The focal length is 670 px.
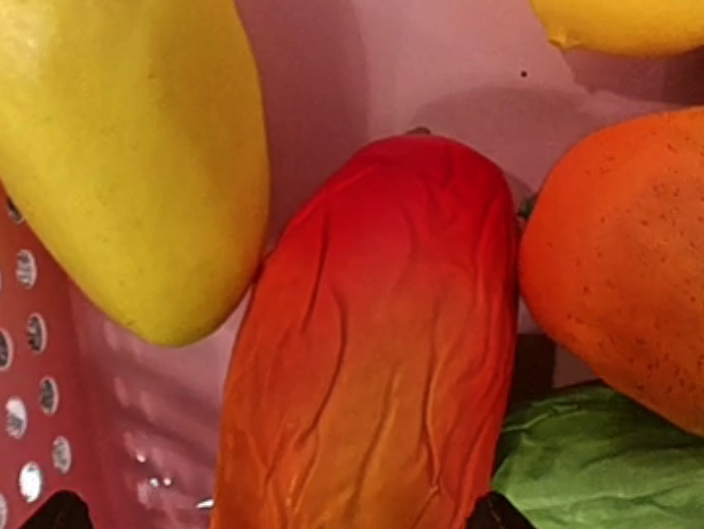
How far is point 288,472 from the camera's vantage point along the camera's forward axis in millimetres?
105

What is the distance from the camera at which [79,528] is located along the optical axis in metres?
0.090

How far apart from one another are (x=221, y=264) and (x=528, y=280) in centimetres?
5.5

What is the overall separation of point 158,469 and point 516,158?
0.117 meters

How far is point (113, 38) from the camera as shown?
8.8 cm

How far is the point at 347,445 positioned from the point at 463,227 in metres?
0.042

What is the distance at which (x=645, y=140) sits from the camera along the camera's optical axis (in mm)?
107

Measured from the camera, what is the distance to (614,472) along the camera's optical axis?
12.5cm

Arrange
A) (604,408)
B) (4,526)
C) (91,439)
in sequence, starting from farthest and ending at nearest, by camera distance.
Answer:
(91,439)
(604,408)
(4,526)

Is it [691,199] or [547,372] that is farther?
[547,372]

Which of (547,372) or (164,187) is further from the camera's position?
(547,372)

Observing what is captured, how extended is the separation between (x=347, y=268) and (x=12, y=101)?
59mm

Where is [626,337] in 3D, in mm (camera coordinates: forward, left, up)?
(105, -45, -13)

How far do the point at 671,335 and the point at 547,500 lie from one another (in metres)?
0.045

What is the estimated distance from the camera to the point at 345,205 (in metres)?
0.117

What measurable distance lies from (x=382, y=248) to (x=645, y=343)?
0.153 ft

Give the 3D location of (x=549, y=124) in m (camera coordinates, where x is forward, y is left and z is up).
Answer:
(0.154, -0.048, 0.032)

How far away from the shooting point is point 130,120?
3.76 inches

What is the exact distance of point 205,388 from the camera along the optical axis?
0.526 feet

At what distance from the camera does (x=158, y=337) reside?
0.392 ft

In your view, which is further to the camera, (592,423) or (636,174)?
(592,423)

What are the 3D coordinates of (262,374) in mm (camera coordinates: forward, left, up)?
(110, 15, -18)

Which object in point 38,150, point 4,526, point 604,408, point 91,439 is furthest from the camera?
point 91,439
